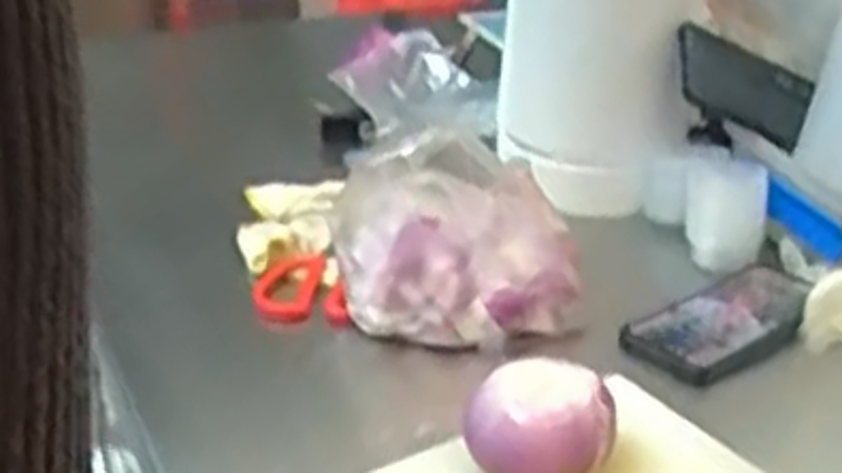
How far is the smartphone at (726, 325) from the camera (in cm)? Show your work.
Edge pixels: (648, 362), (809, 284)
Actual span parallel to the image plane ≈ 13.0 cm
Apparent span = √((809 - 648)² + (362 - 284)²) = 179 px
Focal length ≈ 1370 px
Distance = focal length × actual span / apparent span = 1370 × 13.0 / 179 = 99.5 cm
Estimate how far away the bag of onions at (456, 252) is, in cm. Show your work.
Edge pixels: (333, 241), (573, 242)
Actual span parallel to the image plane ≈ 17.7 cm
Apparent span = √((573 - 333)² + (242 - 241)²) = 240 px
Distance = focal length × actual span / apparent span = 1370 × 17.7 / 240 = 101.0 cm
